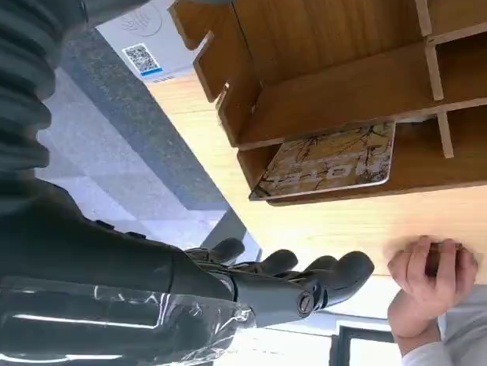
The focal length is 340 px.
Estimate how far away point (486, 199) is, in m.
0.368
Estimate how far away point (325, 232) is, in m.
0.502
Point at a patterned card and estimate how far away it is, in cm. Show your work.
Position in the image: (339, 161)
Endpoints: (267, 170), (392, 152)
Size in pixels = √((392 - 267)² + (170 - 152)²) = 126 px
Real size ≈ 5.5 cm
Depth = focal length · real size / size in pixels = 340 · 5.5 / 126 = 14.8 cm
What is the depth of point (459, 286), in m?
0.475
